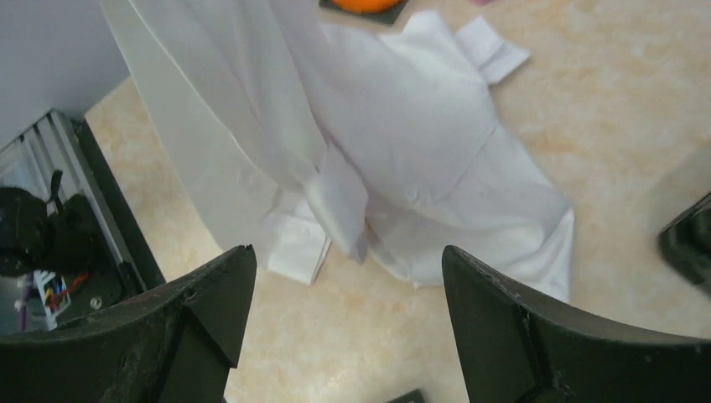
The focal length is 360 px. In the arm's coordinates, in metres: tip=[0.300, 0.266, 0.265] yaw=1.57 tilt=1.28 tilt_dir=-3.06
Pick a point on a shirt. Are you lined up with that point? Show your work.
Shirt: pixel (402, 126)
Spot straight below the gripper: (408, 316)
Offset right in the picture ≈ 0.009 m
Offset up in the picture ≈ 0.202 m
Picture right, in the arm's axes = (cos(yaw), sin(yaw)) = (cos(1.57), sin(1.57)) = (0.001, 1.000)
Picture up, in the arm's axes = (-sin(yaw), cos(yaw)) = (-1.000, 0.001)
Move = offset right × picture right + offset up × picture up = 0.009 × (0.001, 1.000) + 0.202 × (-1.000, 0.001) = (-0.202, 0.009) m
New position = tip + move = (0.300, 0.266) + (-0.202, 0.009) = (0.098, 0.275) m
Distance to move = √((-0.202)² + 0.009²) = 0.202 m
Lined up (within 0.02 m)? 0.202 ≥ 0.02, so no
